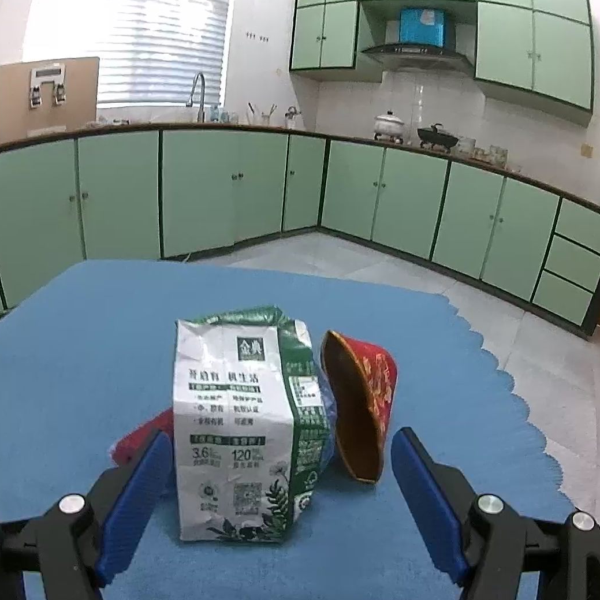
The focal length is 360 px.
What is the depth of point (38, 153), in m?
1.017
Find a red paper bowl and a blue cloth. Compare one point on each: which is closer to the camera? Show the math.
Red paper bowl: at (364, 405), depth ≈ 18.8 cm
Blue cloth: at (49, 371), depth ≈ 26.8 cm
Depths: 18.8 < 26.8
Closer to the camera: red paper bowl
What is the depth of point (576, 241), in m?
1.431
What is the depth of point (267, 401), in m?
0.157
